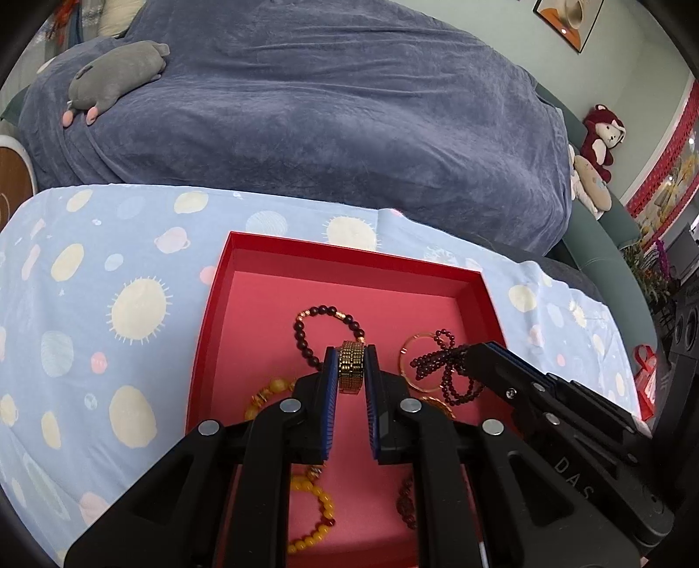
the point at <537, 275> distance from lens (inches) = 14.1
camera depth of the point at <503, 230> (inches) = 34.7
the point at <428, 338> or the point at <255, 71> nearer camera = point at <428, 338>
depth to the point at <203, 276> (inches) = 8.6
